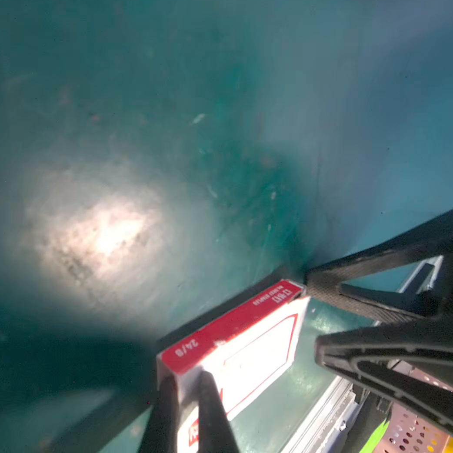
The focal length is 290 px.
- Gripper needs to go left or right to reach the box at 241,347?
- right
- How far ahead of the fingertips, along the gripper's axis, is the box at 241,347 in millimetres? A rough figure will do.
- 9 mm
